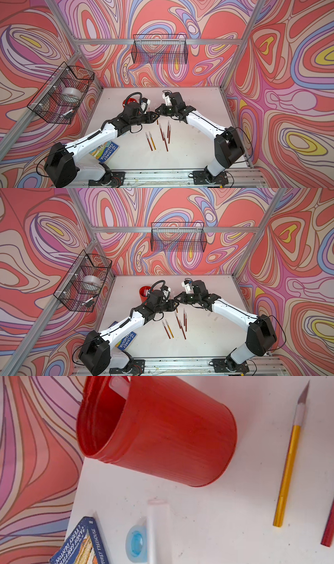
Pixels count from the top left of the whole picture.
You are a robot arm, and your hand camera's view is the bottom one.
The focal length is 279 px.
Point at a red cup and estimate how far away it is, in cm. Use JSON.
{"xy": [161, 424], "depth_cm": 25.5}
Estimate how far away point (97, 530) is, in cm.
52.4
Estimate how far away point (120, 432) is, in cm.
23.7
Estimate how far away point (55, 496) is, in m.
0.661
